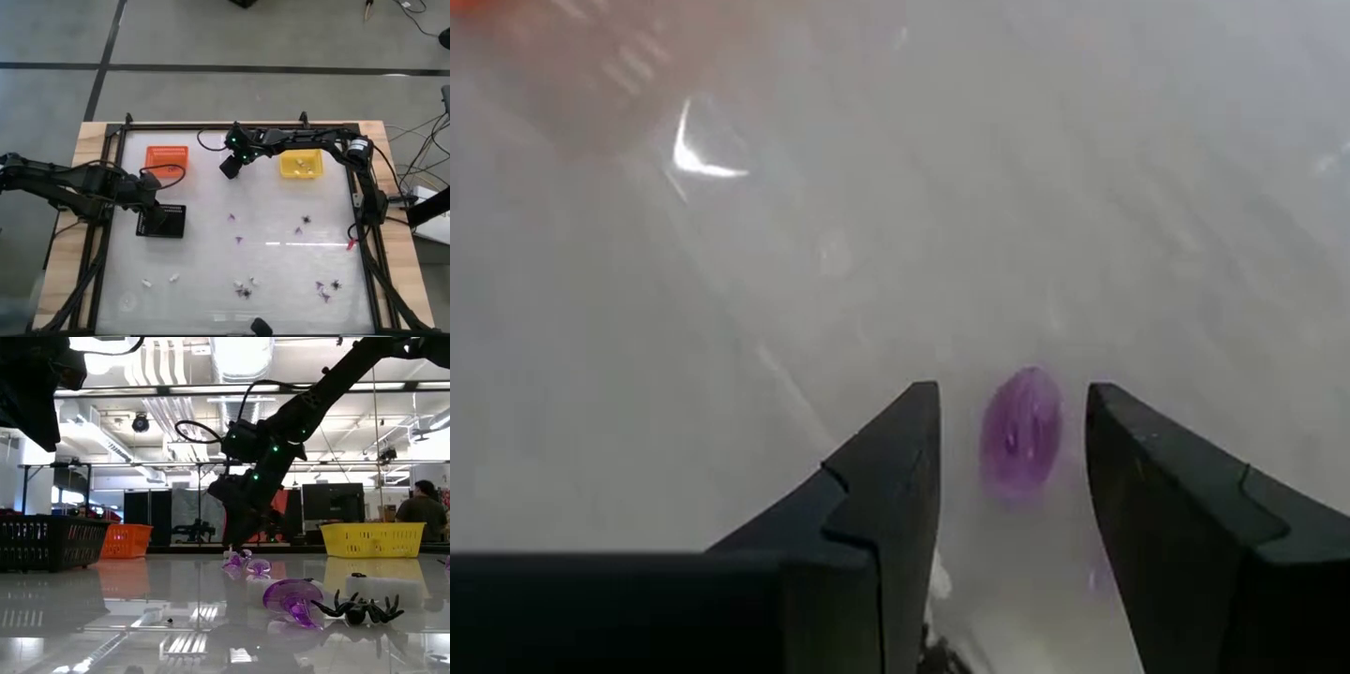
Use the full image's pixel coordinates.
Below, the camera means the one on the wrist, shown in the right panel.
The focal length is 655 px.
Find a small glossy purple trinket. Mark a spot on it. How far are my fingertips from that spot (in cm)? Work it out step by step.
Where the fingertips would meet: pixel (1030, 424), depth ≈ 10.9 cm
Small glossy purple trinket: pixel (1022, 435), depth ≈ 12.8 cm
Ahead = object depth − fingertip depth = 12.8 − 10.9 = 1.9 cm
Right of the fingertips ≈ 0.1 cm
Down from the fingertips ≈ 0.5 cm
Straight-line distance = √(ahead² + right² + down²) = √(1.9² + 0.1² + 0.5²) = 2.0 cm
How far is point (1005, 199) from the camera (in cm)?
13.7
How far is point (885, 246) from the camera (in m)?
0.141
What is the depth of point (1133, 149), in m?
0.134
